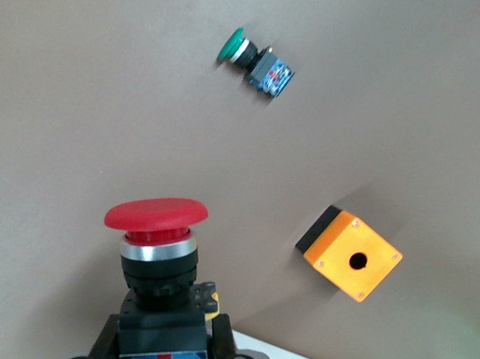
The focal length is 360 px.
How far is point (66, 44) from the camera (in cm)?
39.4
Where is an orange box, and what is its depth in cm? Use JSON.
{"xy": [350, 252], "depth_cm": 39.9}
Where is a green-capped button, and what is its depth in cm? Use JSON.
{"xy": [250, 54], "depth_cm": 38.3}
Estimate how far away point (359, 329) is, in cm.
49.4
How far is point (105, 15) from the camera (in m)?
0.389
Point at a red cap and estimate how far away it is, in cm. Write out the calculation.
Pixel: (157, 214)
Edges: (107, 225), (205, 218)
Size in pixels = sqrt((205 - 107)^2 + (225 - 218)^2) = 98 px
Actual size ≈ 3.8 cm
Distance from the camera = focal length * actual size / size in pixels = 360 * 3.8 / 98 = 14.0 cm
